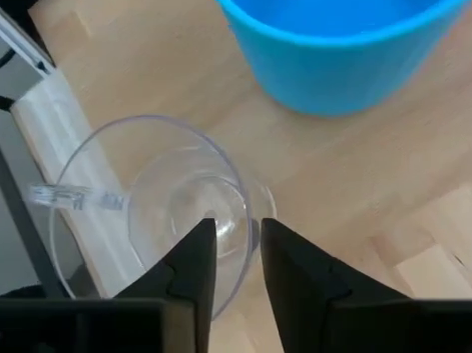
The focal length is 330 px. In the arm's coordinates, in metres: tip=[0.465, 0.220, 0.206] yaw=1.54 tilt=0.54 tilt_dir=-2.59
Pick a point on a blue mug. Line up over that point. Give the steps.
Blue mug: at (336, 46)
Spot straight below the gripper: (270, 220)
Error right in the picture ≈ 0.030 m
Error up in the picture ≈ 0.052 m
Picture right, in the arm's axes = (cos(yaw), sin(yaw)) = (cos(1.54), sin(1.54)) = (0.031, 1.000)
Picture up, in the arm's axes = (-sin(yaw), cos(yaw)) = (-1.000, 0.031)
Move = error right × picture right + error up × picture up = 0.030 × (0.031, 1.000) + 0.052 × (-1.000, 0.031) = (-0.051, 0.032) m
Target = tip + move = (0.465, 0.220) + (-0.051, 0.032) = (0.414, 0.252) m
Distance to move = √((-0.051)² + 0.032²) = 0.060 m
Lined up already (within 0.02 m)? 0.060 ≥ 0.02, so no
